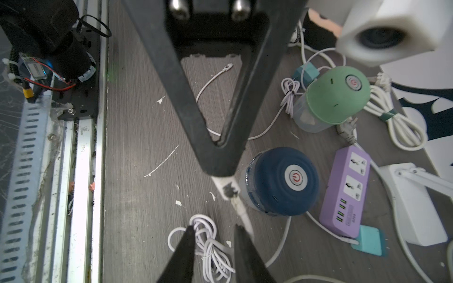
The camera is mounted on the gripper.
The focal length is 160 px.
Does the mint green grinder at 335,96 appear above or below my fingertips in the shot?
Above
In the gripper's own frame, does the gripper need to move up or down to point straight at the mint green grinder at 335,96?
Up
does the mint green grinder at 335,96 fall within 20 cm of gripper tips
No
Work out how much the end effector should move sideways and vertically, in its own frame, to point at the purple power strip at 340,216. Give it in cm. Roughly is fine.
Right 21 cm / down 14 cm
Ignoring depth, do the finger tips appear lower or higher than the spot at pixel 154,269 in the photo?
Higher
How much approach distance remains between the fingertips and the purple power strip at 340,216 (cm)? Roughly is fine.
13 cm
